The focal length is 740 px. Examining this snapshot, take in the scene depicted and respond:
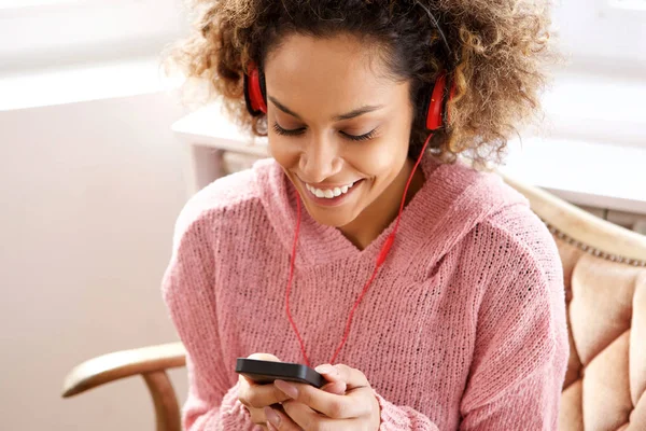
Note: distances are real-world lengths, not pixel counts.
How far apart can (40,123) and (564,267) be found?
3.38 ft

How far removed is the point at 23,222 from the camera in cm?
154

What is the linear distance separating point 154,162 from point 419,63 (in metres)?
0.85

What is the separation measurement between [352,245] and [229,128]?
18.2 inches

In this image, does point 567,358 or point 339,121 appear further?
point 567,358

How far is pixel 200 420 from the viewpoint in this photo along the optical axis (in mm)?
1212

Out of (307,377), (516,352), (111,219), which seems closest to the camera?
(307,377)

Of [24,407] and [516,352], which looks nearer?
[516,352]

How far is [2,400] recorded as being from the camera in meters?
1.66

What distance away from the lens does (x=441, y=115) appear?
0.99 metres

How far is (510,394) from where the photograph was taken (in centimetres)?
104

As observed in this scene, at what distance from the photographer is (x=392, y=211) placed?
112cm

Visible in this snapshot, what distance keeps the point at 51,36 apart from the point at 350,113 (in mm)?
984

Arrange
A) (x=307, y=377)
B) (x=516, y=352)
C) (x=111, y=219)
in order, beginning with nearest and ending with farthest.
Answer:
1. (x=307, y=377)
2. (x=516, y=352)
3. (x=111, y=219)

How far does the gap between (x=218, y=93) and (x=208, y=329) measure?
39 cm

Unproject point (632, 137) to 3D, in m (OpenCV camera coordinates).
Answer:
(0.57, -0.14, 1.36)

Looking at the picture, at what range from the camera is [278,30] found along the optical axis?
36.2 inches

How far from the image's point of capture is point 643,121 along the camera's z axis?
134 cm

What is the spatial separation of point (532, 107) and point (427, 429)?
0.48 metres

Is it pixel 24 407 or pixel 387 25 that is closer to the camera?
pixel 387 25

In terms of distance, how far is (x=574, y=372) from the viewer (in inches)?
46.4

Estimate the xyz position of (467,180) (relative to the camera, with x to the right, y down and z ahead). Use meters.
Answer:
(0.21, -0.05, 1.07)

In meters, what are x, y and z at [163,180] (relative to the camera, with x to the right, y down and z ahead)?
(-0.36, -0.08, 1.66)
